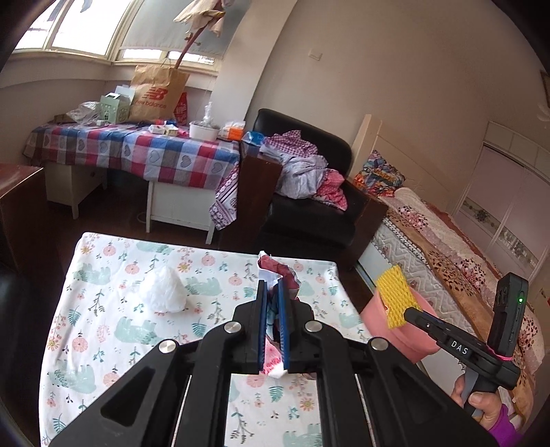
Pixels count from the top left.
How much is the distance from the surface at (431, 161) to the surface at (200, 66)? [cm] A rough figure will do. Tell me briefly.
Straight-line distance, the surface at (431, 161) to the surface at (200, 66): 249 centimeters.
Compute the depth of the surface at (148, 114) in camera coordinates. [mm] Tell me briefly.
Along the camera's viewing axis, the surface at (148, 114) is 930 millimeters out.
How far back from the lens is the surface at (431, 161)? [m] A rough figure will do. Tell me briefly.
From the lens, the surface at (431, 161) is about 1.83 meters away.
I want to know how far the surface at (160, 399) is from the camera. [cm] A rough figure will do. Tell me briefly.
In this image, the depth of the surface at (160, 399) is roughly 4 centimeters.
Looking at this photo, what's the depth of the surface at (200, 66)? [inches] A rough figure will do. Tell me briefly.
The z-distance from the camera to the surface at (200, 66) is 44 inches.
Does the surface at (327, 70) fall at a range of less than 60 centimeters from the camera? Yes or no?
no
